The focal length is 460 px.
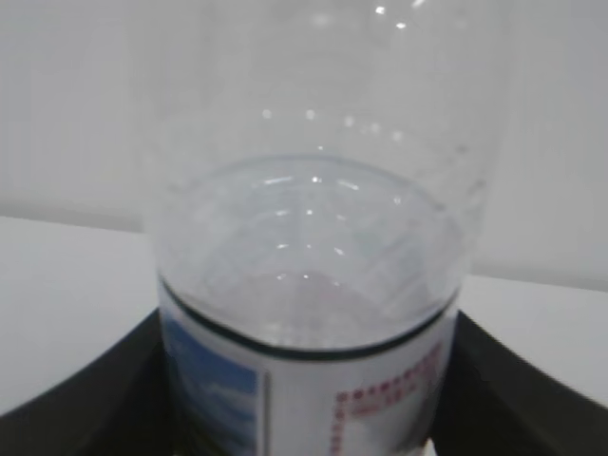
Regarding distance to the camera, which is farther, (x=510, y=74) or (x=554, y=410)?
(x=510, y=74)

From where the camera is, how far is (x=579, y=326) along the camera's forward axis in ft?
1.040

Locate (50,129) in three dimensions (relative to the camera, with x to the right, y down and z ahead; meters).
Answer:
(-0.195, -0.063, 0.360)

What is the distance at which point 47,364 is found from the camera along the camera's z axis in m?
0.265

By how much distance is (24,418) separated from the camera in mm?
66

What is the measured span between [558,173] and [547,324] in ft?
0.344

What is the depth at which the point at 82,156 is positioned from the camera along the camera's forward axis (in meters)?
0.370

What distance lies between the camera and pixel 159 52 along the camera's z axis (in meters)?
0.319

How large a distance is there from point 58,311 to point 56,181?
131 mm

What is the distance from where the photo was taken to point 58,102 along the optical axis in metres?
0.347

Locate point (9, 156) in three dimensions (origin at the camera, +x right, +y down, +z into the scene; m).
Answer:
(-0.238, -0.044, 0.378)

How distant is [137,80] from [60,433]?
12.02 inches

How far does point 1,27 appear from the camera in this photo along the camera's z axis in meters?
0.322

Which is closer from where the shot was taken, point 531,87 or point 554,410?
point 554,410

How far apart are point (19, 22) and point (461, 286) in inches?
14.15

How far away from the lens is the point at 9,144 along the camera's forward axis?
0.372 metres
